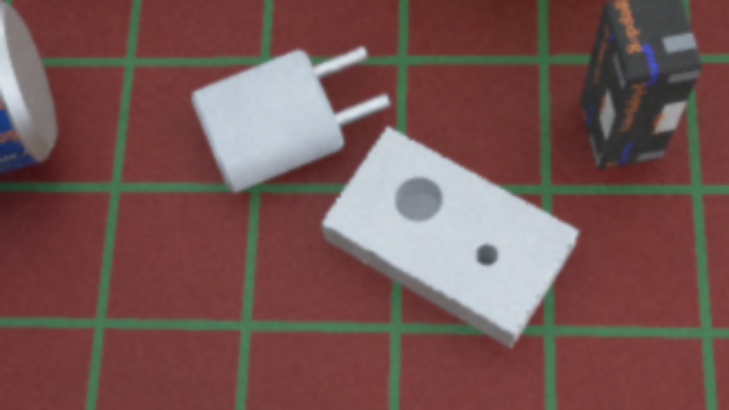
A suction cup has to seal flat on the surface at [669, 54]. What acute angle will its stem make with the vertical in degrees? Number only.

0

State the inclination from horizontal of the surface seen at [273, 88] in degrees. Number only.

0

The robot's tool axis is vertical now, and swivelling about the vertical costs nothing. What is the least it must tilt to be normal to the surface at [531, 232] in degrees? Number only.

0

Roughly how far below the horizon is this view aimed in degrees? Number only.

67

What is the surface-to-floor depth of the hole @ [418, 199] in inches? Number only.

0.5

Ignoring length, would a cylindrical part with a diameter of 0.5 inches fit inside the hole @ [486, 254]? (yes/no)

no

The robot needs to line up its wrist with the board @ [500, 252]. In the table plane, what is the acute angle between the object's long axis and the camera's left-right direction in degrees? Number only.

33

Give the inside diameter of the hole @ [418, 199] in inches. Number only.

0.6

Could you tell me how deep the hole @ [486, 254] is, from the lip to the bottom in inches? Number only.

0.5

